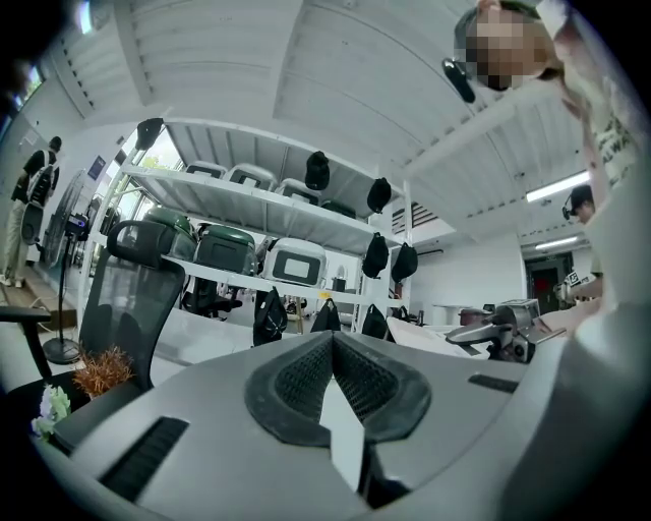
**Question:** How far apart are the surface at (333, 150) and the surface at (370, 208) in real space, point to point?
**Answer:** 117.0cm

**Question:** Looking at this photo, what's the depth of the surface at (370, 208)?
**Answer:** 94.3cm

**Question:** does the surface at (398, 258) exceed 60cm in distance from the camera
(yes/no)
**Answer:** yes

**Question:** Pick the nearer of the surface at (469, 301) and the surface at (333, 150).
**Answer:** the surface at (333, 150)

